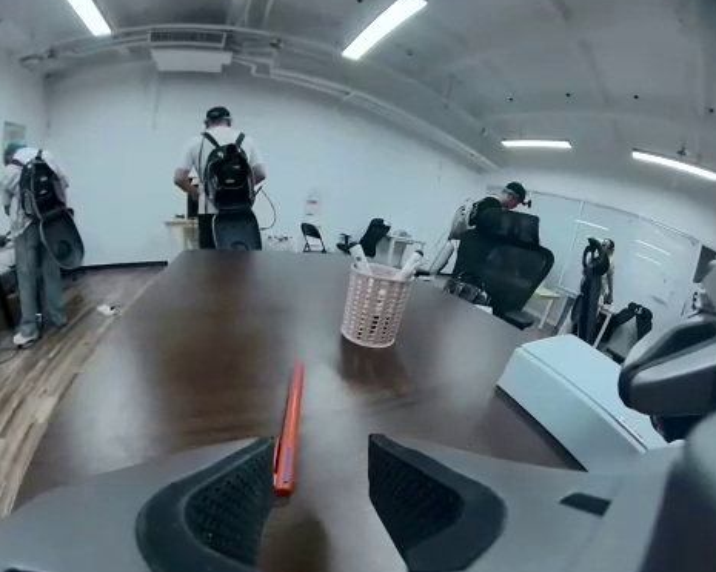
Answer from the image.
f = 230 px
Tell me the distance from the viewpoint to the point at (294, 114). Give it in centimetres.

Roughly 310.2 cm.

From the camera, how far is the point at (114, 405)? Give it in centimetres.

Roughly 11.5 cm.

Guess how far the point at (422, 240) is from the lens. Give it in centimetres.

Roughly 498.1 cm.

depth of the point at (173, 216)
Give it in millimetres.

Roughly 2724 mm.

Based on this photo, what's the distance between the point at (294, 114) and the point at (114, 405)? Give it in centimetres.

Roughly 409.4 cm.

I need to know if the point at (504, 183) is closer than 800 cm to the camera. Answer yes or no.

Yes.

